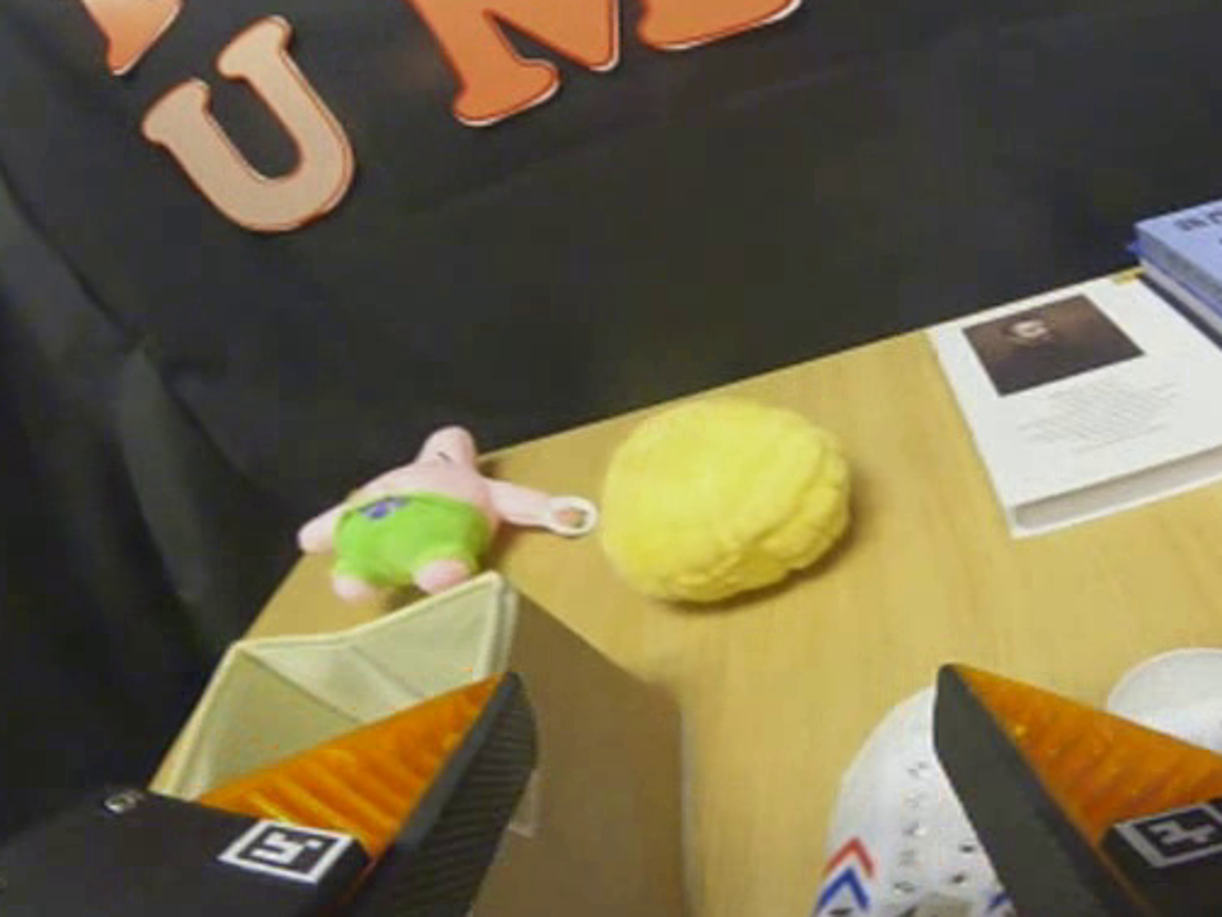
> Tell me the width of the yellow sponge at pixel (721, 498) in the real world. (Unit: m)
about 0.143m
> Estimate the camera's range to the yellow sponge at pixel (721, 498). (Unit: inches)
about 16.6in
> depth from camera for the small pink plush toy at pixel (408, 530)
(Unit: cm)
about 55.7cm
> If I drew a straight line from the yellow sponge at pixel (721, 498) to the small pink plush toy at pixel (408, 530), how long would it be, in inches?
about 10.8in
